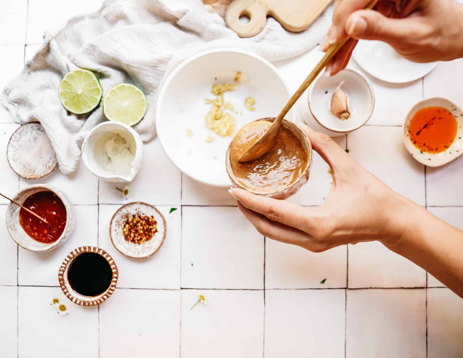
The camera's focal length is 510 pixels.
**Question:** Looking at the dark soy sauce bowl at column 88, row 277, how wide is it?
**Answer:** 0.072 m

**Question:** Pick the farther one: the shallow ceramic dish at column 195, row 108 or the small ceramic bowl of sauce at column 273, row 162.
**Answer:** The shallow ceramic dish

**Question:** Measure the width of the small ceramic bowl of sauce at column 273, row 162 from the image.
**Answer:** 0.086 m

**Question:** the small bowl with garlic at column 340, row 102, width
**Answer:** 0.092 m

**Question:** So how far away from us is the dark soy sauce bowl at column 88, row 277 in this picture?
**Answer:** 0.629 m

